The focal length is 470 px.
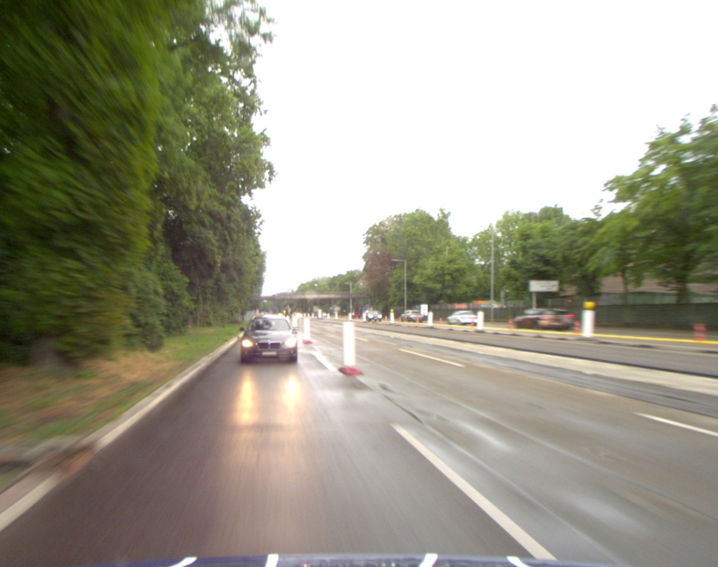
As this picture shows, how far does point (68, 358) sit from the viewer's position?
791cm

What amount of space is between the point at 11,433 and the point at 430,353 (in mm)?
10822

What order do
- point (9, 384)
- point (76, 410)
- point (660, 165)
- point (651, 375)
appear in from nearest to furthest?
point (76, 410)
point (9, 384)
point (651, 375)
point (660, 165)

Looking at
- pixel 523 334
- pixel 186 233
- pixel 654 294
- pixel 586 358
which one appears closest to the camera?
pixel 586 358

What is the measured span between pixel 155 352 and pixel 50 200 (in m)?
7.55

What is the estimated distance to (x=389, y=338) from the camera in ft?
63.6

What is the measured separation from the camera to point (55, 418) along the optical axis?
5.68 m

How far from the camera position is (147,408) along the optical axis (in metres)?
6.99

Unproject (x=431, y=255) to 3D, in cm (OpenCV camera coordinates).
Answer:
(995, -399, 7467)

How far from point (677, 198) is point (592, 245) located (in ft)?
30.5

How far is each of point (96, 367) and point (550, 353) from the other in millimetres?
11844

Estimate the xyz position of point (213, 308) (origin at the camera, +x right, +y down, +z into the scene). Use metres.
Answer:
(-13.01, 2.15, 39.20)

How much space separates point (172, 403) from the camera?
7.95 metres

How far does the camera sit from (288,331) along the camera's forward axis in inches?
584

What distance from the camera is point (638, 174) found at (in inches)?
1317

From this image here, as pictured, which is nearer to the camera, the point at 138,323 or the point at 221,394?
the point at 221,394

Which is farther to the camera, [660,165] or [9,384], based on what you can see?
[660,165]

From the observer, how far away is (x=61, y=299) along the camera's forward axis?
7.07m

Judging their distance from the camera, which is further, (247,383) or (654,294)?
(654,294)

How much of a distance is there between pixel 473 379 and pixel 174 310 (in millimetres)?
17547

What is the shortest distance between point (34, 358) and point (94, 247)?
2.34m

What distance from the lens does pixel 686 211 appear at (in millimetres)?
33517

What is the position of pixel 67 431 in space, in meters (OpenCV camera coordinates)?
(-3.57, 1.79, 5.03)
